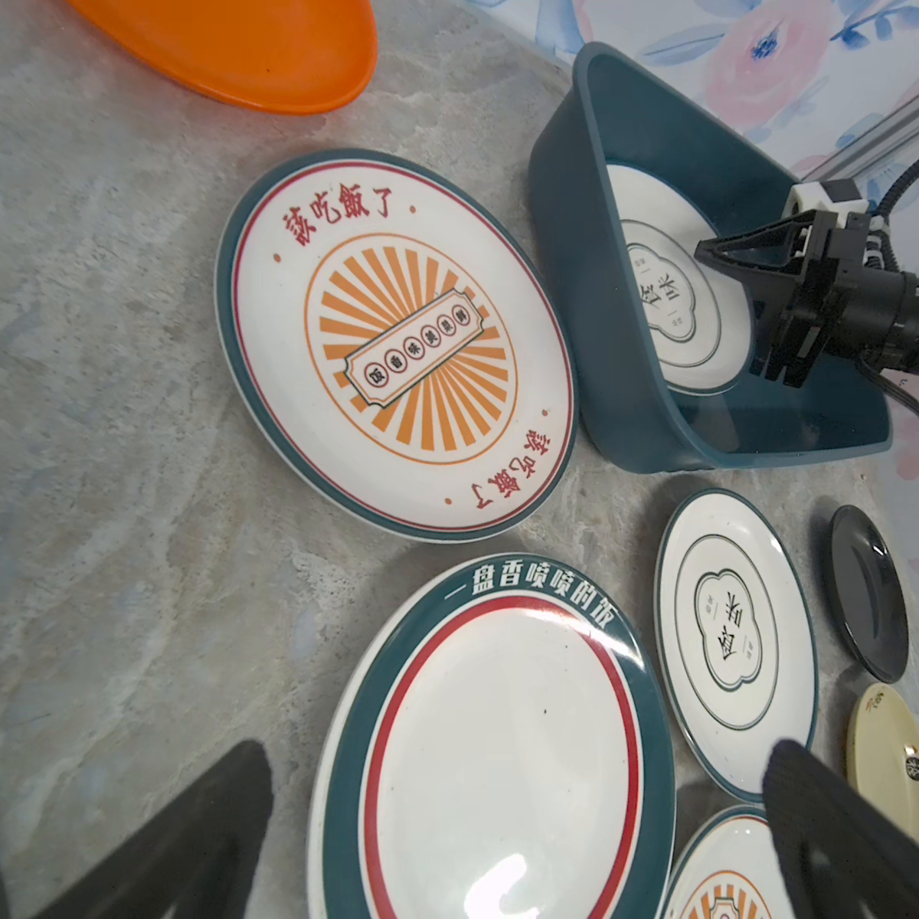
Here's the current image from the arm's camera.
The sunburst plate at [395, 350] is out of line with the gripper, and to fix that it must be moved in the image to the right.
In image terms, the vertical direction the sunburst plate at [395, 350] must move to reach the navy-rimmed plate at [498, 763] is down.
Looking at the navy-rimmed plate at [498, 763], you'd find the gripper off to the right in this shot.
